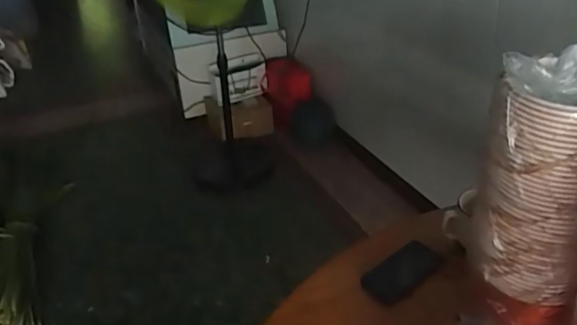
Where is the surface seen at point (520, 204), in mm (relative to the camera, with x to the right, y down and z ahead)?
(307, 56, 667)

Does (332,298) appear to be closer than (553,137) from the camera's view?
No

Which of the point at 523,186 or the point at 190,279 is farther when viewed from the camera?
the point at 190,279

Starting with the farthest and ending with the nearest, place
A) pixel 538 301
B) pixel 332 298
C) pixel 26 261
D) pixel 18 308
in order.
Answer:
pixel 26 261 → pixel 18 308 → pixel 332 298 → pixel 538 301

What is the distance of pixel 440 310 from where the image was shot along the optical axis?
0.888 metres

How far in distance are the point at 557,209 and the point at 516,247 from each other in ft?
0.288

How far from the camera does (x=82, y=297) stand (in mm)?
1998

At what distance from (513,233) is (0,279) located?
5.970 feet

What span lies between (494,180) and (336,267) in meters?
0.394

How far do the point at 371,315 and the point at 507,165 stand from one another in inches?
15.11

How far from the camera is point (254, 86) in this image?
2.878 m

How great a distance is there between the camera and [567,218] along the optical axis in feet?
2.072

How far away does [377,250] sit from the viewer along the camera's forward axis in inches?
40.59

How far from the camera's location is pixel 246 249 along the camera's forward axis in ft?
6.982

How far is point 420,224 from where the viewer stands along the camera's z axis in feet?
3.435

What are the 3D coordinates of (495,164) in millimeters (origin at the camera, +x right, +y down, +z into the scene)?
(279, 3, 680)

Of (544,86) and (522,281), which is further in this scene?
(522,281)

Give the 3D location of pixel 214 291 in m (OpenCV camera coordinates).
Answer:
(-0.268, 0.476, 1.983)

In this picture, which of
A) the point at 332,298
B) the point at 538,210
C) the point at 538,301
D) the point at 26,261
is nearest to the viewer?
the point at 538,210

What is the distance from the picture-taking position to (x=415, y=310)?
35.44 inches

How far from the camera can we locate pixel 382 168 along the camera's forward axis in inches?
104.81

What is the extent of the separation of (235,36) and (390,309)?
2213mm

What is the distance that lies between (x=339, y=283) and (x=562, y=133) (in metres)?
0.507
